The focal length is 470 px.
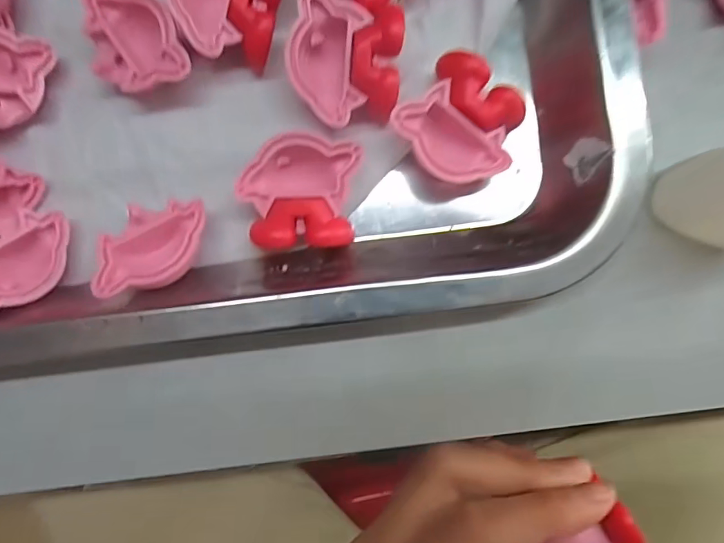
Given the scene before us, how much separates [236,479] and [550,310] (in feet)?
0.797

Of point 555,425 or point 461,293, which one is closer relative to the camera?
point 461,293

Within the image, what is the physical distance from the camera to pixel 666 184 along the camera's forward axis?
0.154 m

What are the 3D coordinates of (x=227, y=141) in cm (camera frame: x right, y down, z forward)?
(-4.4, -4.3, 15.3)

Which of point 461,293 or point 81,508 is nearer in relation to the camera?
point 461,293

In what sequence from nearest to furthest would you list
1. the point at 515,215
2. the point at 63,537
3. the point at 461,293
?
the point at 461,293
the point at 515,215
the point at 63,537

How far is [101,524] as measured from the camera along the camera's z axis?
0.268m

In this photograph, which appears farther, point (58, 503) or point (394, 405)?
point (58, 503)

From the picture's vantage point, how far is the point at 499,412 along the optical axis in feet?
0.519

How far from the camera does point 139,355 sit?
0.154m

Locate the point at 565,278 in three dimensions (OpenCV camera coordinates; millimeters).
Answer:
(58, 2, 137)

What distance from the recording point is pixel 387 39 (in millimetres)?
136

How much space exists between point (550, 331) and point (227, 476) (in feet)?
0.790

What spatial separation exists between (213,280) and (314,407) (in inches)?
2.07

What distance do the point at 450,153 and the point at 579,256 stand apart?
0.163ft

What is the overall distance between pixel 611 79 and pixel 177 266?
13.7 cm

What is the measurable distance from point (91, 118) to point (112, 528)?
0.242m

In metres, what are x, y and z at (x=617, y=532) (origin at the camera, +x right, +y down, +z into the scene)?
(0.076, 0.078, 0.144)

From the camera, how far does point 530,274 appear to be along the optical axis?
0.137 metres

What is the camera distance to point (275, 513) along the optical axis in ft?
1.025

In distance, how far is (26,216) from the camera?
13.9 cm

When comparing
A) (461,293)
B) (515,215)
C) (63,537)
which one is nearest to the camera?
(461,293)

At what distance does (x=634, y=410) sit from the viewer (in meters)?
0.156
